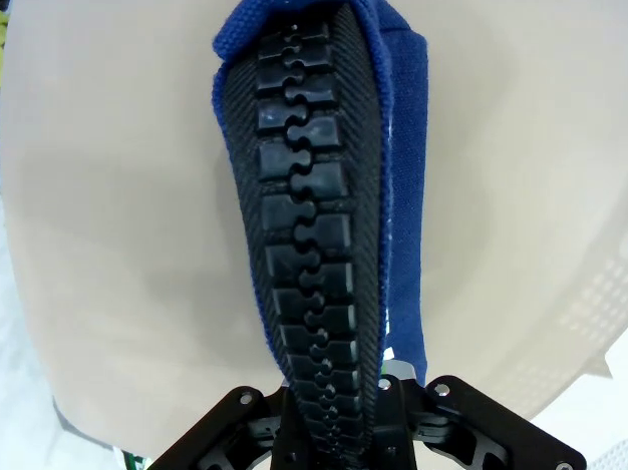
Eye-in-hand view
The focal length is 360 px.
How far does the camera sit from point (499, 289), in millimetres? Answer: ~182 millimetres
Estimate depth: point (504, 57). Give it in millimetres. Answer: ~122 millimetres
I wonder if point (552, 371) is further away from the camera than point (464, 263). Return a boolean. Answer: True
